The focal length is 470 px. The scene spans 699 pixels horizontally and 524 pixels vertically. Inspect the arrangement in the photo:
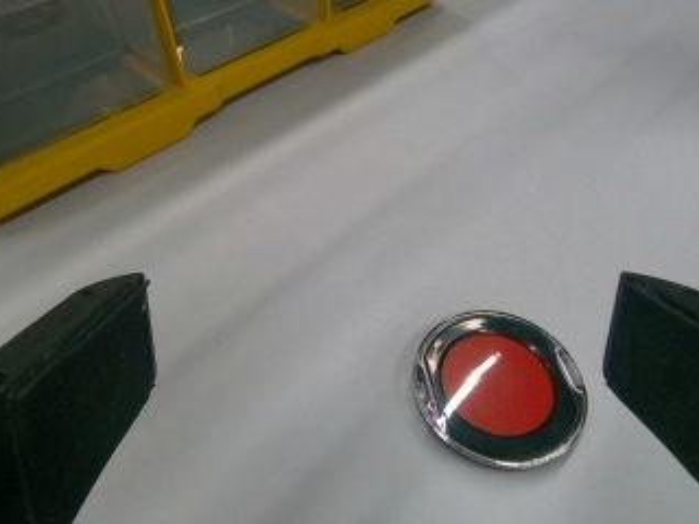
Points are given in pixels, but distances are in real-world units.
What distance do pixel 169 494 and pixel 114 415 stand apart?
99 millimetres

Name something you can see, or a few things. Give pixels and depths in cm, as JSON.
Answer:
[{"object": "red disc", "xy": [501, 387], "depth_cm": 17.7}]

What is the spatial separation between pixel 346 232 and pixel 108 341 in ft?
0.55

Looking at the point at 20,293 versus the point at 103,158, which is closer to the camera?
the point at 20,293

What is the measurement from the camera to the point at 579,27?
1.258 ft

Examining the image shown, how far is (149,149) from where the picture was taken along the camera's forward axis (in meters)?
0.27

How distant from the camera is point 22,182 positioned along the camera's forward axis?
22.4 cm

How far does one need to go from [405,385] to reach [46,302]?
0.16m

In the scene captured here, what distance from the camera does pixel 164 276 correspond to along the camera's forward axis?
21.5cm

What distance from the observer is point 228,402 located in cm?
17.7

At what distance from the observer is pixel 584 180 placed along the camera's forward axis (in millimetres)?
264

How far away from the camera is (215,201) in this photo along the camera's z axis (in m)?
0.25

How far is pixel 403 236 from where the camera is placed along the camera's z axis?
0.23 metres

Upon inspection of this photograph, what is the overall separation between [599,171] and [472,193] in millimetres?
76

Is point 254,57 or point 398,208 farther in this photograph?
point 254,57

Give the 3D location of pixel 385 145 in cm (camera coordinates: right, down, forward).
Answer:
(2.1, -6.9, 28.2)

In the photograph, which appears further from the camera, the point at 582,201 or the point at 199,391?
the point at 582,201

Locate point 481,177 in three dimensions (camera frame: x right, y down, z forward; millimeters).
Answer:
(72, -46, 264)
